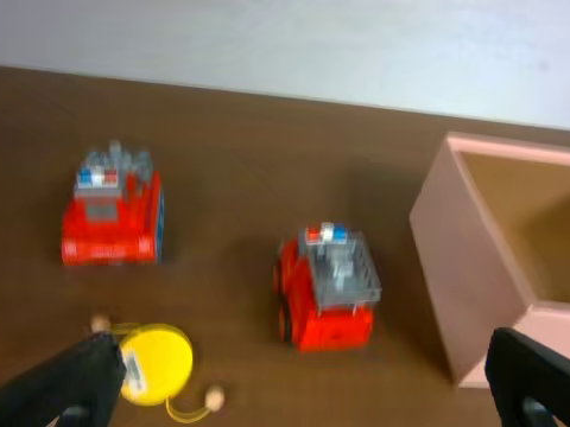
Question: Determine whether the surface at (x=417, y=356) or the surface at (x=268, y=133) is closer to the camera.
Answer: surface at (x=417, y=356)

